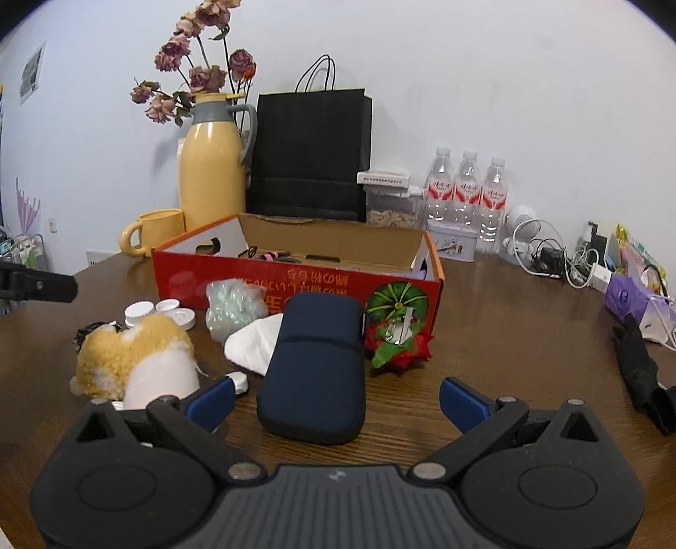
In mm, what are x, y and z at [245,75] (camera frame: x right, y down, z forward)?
(-174, -428, 454)

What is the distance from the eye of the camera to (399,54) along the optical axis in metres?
0.55

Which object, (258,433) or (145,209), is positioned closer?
(258,433)

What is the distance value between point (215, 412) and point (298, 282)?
0.664 ft

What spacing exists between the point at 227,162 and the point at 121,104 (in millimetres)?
755

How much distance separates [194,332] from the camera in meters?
0.30

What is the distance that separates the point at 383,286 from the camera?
28.6 cm

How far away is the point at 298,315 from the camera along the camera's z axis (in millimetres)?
255

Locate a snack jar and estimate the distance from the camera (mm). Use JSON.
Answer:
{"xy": [389, 207], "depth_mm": 595}

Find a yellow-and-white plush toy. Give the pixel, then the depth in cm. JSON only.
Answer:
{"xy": [135, 359], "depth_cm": 18.1}

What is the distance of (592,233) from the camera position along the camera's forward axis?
557mm

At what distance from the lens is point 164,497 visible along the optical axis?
0.139 feet

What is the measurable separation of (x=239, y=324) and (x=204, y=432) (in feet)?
0.67

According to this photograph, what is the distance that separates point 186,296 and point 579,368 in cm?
46.1

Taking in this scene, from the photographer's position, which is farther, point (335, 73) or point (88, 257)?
point (88, 257)

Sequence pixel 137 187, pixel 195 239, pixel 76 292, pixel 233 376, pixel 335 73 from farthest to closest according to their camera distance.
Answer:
1. pixel 137 187
2. pixel 335 73
3. pixel 195 239
4. pixel 233 376
5. pixel 76 292

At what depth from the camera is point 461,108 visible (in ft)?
1.86

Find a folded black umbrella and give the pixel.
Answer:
[638, 372]

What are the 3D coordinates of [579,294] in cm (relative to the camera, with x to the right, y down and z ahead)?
(46.9, -2.0, 48.2)

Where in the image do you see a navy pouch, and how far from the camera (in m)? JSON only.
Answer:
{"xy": [315, 368], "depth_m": 0.213}

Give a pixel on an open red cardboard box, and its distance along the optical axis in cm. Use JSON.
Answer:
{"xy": [271, 287], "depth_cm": 30.9}

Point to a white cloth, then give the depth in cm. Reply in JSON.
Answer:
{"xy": [256, 344], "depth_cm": 25.0}

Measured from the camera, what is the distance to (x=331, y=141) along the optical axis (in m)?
0.58
